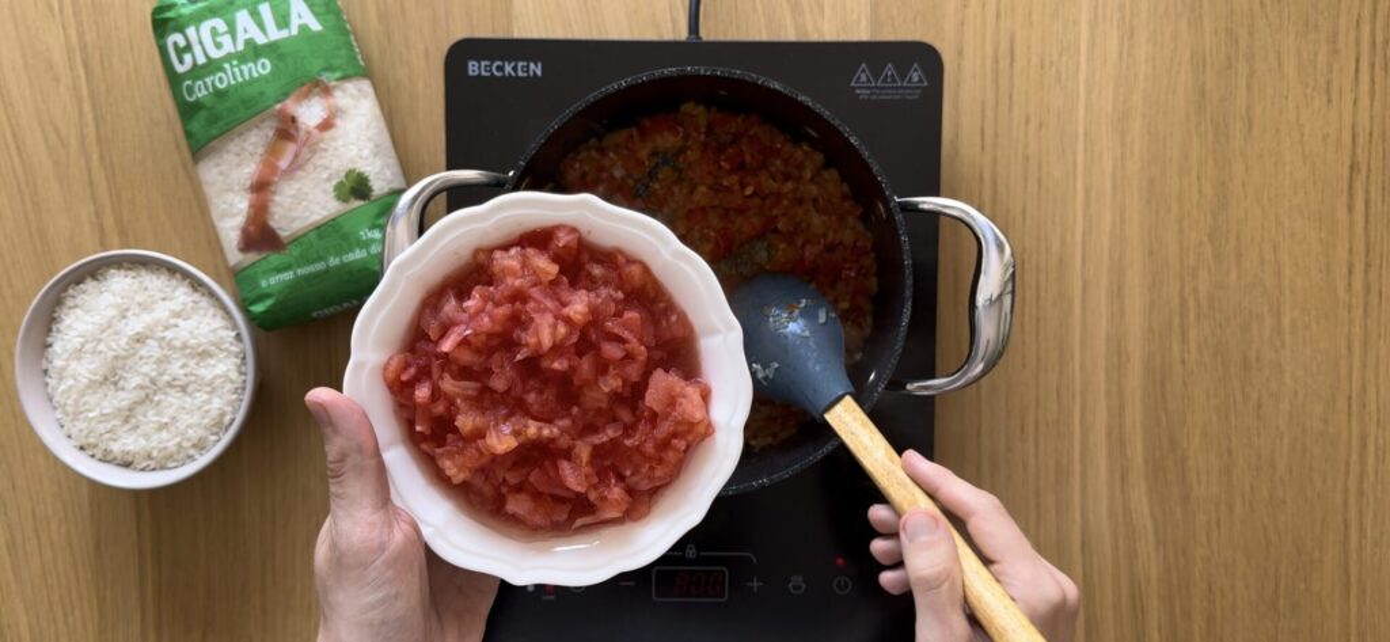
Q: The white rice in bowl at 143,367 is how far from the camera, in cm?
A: 73.1 centimetres
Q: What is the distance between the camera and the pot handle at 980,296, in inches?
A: 27.1 inches
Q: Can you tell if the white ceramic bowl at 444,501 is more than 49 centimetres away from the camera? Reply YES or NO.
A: YES
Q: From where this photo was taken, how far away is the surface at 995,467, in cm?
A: 79.0 centimetres
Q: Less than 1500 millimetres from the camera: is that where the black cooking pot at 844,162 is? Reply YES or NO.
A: YES
